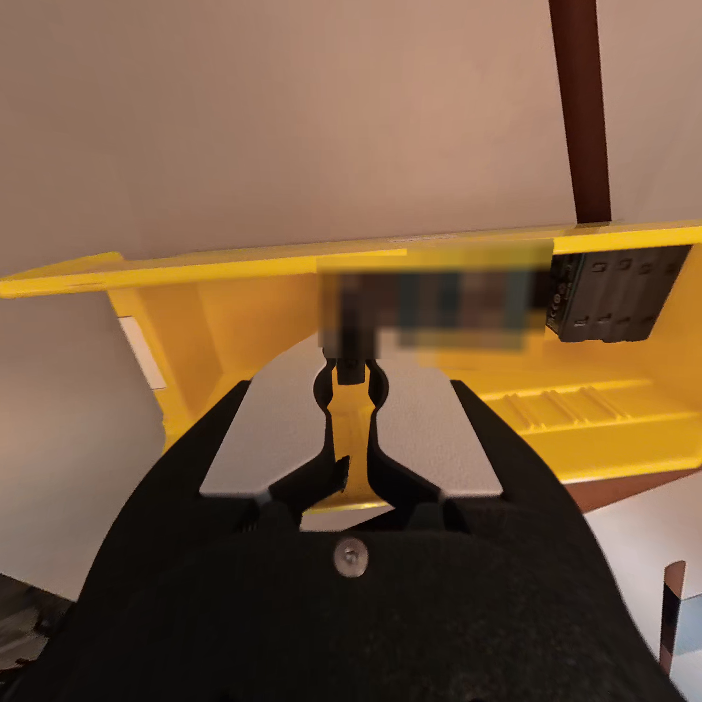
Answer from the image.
farther from viewpoint point x=557, y=39 vs point x=204, y=611: point x=557, y=39
direct distance point x=416, y=175–point x=557, y=39 (mm): 82
real distance point x=304, y=308 to point x=350, y=470 (mm): 99
depth at point x=596, y=362 (mm): 190
point x=635, y=685 / point x=204, y=611 distance (mm): 60
estimated depth of point x=304, y=308 (mm): 184
